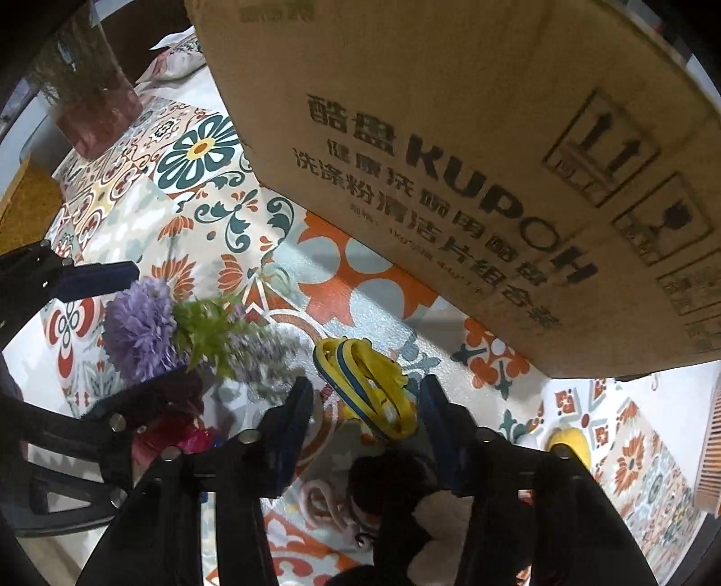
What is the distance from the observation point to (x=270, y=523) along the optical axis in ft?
0.376

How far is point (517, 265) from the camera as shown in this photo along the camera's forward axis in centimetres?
8.1

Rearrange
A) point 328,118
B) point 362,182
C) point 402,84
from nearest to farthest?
point 402,84, point 328,118, point 362,182

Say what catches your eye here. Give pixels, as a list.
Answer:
- red-brown pot [99,108]

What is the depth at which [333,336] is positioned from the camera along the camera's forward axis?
0.470ft

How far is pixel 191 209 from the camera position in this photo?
163 mm

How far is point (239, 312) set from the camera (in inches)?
5.69

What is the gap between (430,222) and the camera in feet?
0.311

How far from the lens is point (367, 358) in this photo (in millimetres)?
117

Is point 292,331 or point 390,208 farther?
point 292,331

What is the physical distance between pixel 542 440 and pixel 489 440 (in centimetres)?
9.4

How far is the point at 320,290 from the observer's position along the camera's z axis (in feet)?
0.491

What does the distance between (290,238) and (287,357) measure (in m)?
0.070

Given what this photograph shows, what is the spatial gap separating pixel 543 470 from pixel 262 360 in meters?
0.135

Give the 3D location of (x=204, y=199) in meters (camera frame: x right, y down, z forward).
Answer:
(-0.116, -0.080, 0.166)

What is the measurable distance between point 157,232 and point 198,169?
61mm

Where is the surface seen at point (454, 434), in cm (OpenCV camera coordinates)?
(2.9, 4.0, 8.1)

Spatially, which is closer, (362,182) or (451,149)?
(451,149)
